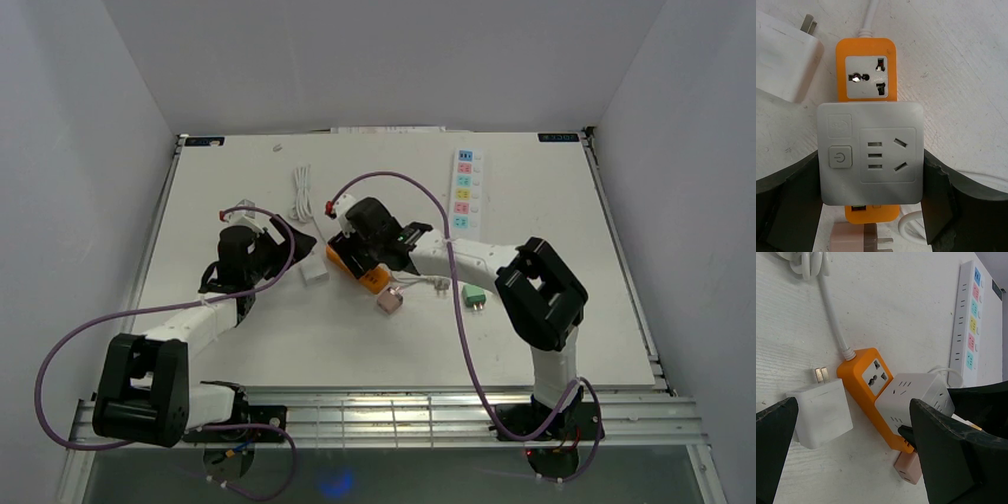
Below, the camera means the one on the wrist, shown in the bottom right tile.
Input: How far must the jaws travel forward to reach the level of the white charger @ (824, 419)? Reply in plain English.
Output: In the pointing direction, the distance still to close between the jaws and the white charger @ (824, 419) is 1.5 cm.
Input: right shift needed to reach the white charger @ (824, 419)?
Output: No
